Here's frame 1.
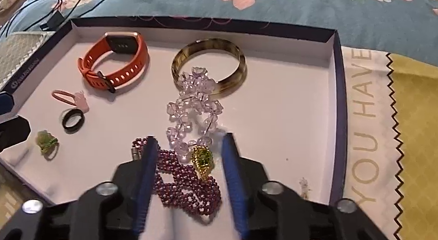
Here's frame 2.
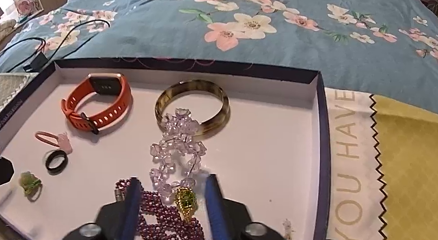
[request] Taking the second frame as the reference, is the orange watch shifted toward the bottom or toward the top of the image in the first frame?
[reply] toward the top
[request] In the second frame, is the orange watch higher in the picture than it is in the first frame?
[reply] no
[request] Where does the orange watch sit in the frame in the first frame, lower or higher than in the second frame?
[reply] higher
